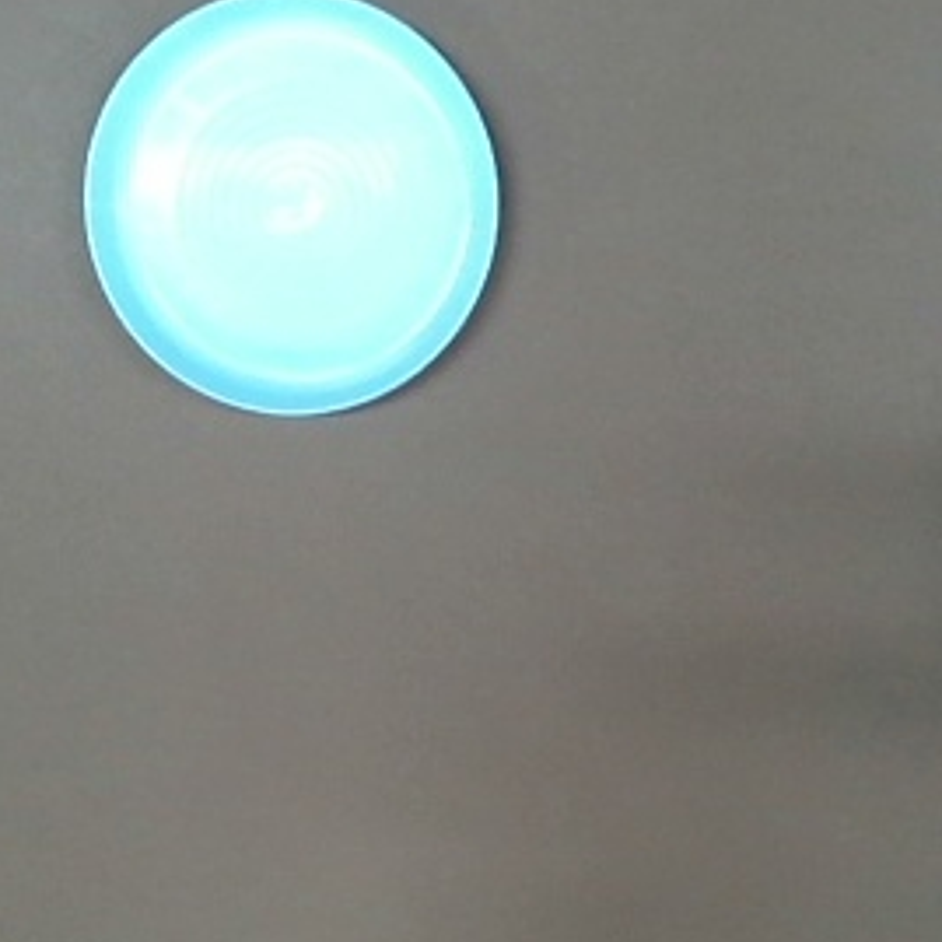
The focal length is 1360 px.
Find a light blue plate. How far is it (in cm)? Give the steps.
Pixel: (295, 201)
Endpoints: (85, 201), (499, 201)
Size in pixels = 499 - 85 = 414 px
True size: about 18.3 cm
Distance = focal length * true size / size in pixels = 1360 * 18.3 / 414 = 60.1 cm
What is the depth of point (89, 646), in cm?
65.5
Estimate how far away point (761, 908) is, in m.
0.664
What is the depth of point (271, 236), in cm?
60.8
